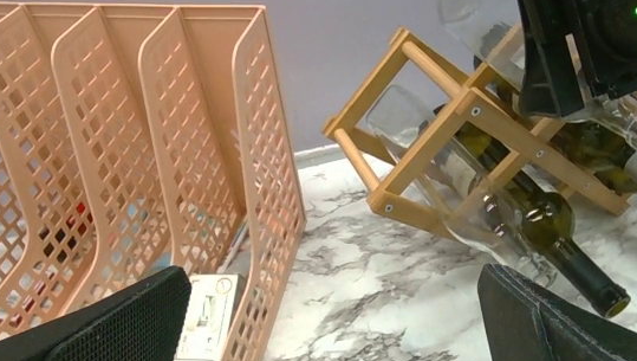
How far into the scene is the spot at (368, 49), counting from the camera? Answer in centimeters.

65.9cm

is the spot at (58, 324) closer than 20cm to the camera
Write 1 for yes and 0 for no.

1

Is the spot at (390, 8) or the spot at (268, 243) the nearer one?

The spot at (268, 243)

what is distance of the spot at (255, 72) to the camera
Answer in centimeters.

45.2cm

